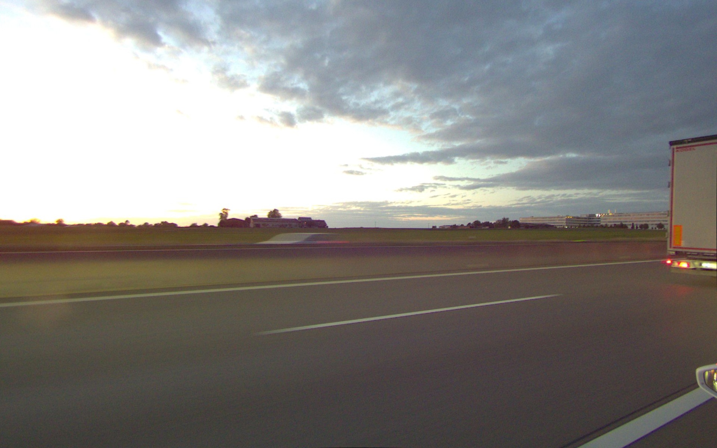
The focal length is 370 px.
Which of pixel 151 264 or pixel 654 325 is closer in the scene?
pixel 654 325

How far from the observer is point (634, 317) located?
6242mm

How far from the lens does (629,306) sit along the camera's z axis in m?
7.22

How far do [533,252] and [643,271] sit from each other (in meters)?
3.67

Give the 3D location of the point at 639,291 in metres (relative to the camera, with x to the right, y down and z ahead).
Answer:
(6.83, 1.52, 9.03)

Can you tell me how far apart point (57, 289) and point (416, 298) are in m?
7.12

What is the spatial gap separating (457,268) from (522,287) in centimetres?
358

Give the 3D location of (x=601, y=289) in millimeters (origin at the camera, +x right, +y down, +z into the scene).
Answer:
(5906, 1492, 9028)

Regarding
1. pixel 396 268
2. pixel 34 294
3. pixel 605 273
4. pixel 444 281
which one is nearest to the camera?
pixel 34 294

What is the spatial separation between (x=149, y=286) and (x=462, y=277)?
7.98 metres

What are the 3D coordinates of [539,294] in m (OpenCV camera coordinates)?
(4.06, 1.49, 8.39)

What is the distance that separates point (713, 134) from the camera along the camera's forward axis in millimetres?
8807

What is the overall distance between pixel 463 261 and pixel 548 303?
18.7 feet

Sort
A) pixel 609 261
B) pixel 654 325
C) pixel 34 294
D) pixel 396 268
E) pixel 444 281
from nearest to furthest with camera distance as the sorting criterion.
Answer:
pixel 654 325 < pixel 34 294 < pixel 444 281 < pixel 396 268 < pixel 609 261

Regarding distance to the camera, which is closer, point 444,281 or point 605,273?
point 444,281

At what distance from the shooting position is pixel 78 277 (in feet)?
24.7

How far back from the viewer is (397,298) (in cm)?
756

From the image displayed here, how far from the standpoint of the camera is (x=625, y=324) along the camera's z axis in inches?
232

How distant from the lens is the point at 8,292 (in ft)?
22.6

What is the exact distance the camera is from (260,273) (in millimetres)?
9324

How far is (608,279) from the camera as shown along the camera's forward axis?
1110 centimetres

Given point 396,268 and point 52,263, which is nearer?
point 52,263

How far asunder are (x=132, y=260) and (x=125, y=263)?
0.13 m
